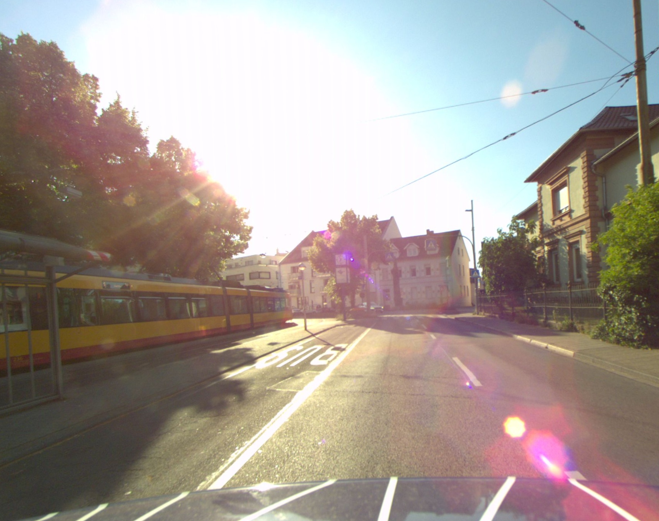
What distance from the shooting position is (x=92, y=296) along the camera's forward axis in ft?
54.0

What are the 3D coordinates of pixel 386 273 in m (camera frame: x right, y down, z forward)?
(10.39, 2.37, 60.00)

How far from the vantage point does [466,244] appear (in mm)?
60556

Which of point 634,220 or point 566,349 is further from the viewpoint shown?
point 566,349

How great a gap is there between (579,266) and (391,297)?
42299mm

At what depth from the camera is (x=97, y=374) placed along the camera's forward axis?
10878 mm

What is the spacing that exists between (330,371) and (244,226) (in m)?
22.8

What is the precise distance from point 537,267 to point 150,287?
22.8m

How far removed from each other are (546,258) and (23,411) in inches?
879

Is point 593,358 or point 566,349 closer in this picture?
point 593,358

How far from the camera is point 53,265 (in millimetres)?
5792

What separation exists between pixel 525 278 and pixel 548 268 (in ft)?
6.04

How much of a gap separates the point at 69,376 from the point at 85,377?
35cm

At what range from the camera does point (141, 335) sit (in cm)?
1530

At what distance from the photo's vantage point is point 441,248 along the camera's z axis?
55.6 metres

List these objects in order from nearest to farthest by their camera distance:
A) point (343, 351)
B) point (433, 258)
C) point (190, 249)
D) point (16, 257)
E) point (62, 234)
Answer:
point (16, 257)
point (343, 351)
point (62, 234)
point (190, 249)
point (433, 258)

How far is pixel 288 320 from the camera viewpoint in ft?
112

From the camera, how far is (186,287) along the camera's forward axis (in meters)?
18.8

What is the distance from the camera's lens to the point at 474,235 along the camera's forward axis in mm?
28212

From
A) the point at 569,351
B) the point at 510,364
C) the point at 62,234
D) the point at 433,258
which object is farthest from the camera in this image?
the point at 433,258

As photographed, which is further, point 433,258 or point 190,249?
point 433,258

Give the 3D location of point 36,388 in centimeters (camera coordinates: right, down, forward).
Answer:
(-676, 312, 940)

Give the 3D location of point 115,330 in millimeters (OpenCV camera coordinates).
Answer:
(-7543, 2670, 14136)
